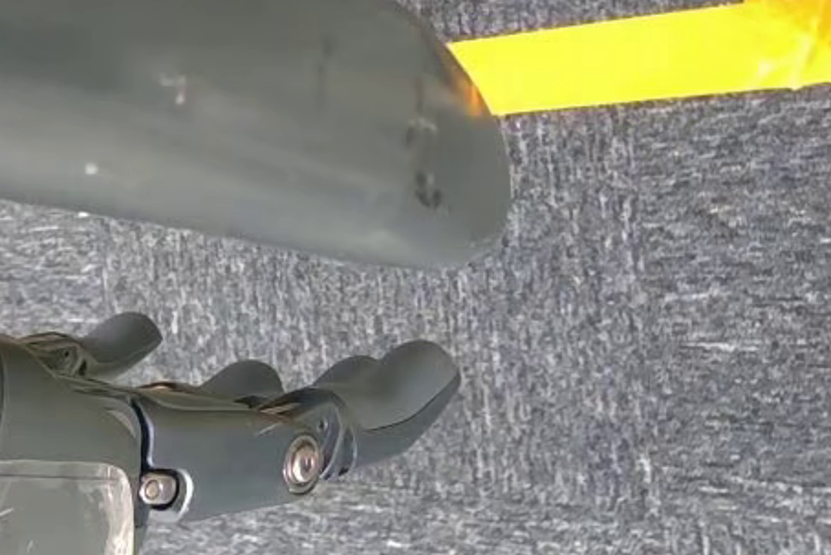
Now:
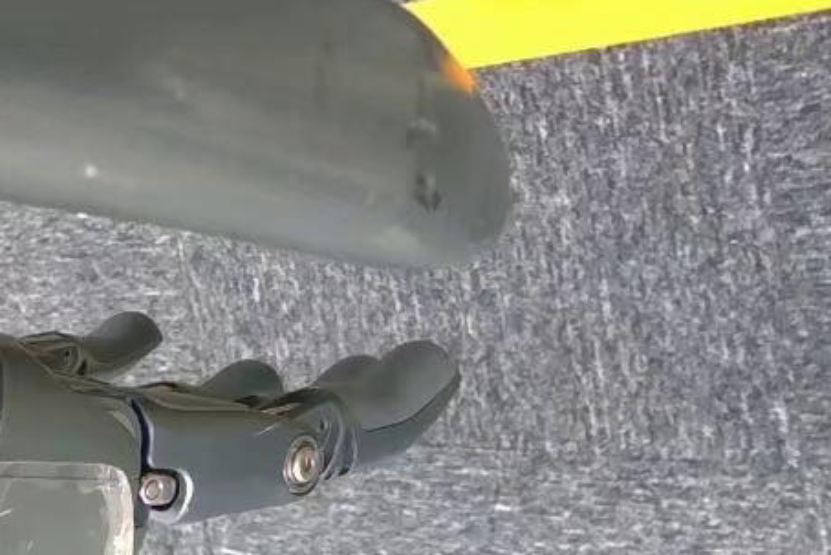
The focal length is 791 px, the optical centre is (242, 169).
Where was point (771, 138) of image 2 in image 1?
[646, 209]
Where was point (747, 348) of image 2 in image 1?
[618, 403]
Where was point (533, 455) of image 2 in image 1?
[424, 494]
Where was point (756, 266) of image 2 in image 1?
[629, 327]
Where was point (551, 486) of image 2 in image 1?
[439, 524]
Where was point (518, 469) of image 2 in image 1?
[409, 508]
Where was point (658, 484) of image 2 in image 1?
[535, 527]
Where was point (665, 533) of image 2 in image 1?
out of view
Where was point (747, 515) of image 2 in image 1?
out of view
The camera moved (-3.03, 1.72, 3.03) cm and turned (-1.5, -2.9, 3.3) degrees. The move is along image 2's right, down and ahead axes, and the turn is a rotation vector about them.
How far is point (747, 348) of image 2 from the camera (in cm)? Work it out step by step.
In image 1: (618, 403)
Lens distortion: small
With the camera's turn undone = (618, 403) rotated by (1.5, 2.9, -3.3) degrees = (678, 363)
Parallax in x = 678 - 747 = -69 px
Pixels from centre = 678 - 242 = 436 px
Depth = (focal length × move right - pixels from centre × move ahead) / parallax = (791 × (-3.03) - 436 × 3.03) / (-69) = (-2396.73 - 1321.08) / (-69) = -3717.81 / (-69) = 53.9 cm
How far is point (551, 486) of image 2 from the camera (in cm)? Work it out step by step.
In image 1: (439, 524)
Lens distortion: small
With the camera's turn undone = (439, 524) rotated by (1.5, 2.9, -3.3) degrees = (499, 491)
Parallax in x = 499 - 551 = -52 px
Pixels from centre = 499 - 242 = 257 px
Depth = (focal length × move right - pixels from centre × move ahead) / parallax = (791 × (-3.03) - 257 × 3.03) / (-52) = (-2396.73 - 778.71) / (-52) = -3175.44 / (-52) = 61.1 cm
